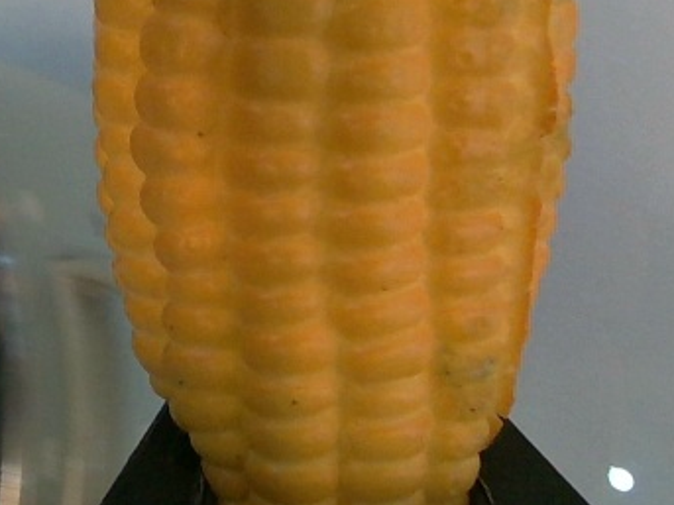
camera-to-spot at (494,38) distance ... 66 mm
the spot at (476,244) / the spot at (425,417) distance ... 16 mm
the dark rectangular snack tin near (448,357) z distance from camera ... not in frame
